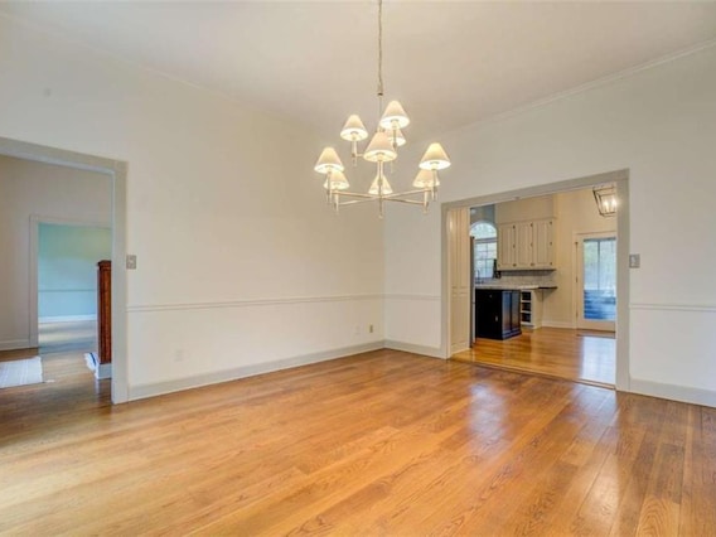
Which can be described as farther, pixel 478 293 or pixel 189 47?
pixel 478 293

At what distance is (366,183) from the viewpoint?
574 centimetres

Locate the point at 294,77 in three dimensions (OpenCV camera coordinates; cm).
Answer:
(-64, -192, 366)

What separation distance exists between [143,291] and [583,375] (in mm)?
4843

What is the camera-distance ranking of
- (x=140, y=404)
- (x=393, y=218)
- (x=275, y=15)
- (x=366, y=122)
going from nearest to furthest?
(x=275, y=15)
(x=140, y=404)
(x=366, y=122)
(x=393, y=218)

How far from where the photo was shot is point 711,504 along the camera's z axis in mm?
1922

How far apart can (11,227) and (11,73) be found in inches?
161

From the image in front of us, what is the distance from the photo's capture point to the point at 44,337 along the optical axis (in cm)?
710

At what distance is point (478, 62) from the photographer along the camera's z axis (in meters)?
3.45

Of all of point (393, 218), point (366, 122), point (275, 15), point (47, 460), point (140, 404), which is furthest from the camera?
point (393, 218)

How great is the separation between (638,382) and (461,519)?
2.96 metres

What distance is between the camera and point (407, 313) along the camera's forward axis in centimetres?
571

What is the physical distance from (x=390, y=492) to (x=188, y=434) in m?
1.62

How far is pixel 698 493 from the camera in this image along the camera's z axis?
2017 millimetres

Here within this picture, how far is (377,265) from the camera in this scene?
5.89 m

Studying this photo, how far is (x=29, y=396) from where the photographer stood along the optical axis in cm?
351

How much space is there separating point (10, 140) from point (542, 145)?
16.9 feet

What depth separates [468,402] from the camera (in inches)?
135

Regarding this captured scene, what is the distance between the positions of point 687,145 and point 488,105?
6.32 ft

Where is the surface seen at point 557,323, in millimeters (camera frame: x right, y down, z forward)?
(4422, 1219, 8232)

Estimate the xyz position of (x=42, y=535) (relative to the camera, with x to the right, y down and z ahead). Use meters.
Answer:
(-1.44, 1.22, 1.64)

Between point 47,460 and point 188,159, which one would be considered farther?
point 188,159
